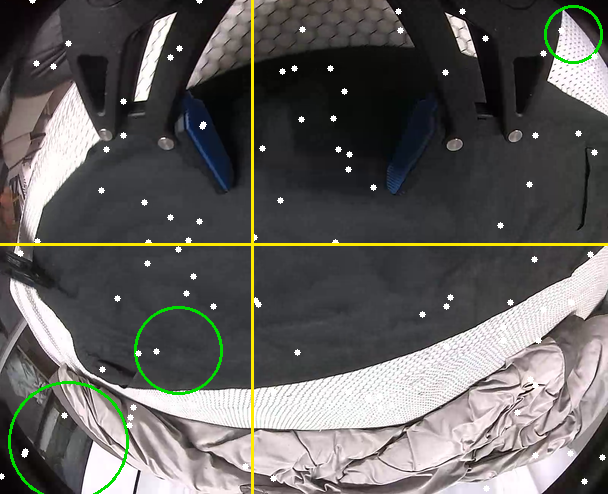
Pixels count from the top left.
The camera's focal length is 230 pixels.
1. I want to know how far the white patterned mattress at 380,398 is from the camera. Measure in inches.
13.0 inches
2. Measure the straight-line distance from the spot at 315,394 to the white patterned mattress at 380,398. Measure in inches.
4.8 inches
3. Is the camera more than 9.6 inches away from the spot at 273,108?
No
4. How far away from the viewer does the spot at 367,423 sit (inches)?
15.9 inches
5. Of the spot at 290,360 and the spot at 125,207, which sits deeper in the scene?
The spot at 290,360
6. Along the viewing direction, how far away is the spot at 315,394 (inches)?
11.8 inches
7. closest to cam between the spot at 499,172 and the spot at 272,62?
The spot at 272,62
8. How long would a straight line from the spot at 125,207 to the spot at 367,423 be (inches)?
21.9 inches
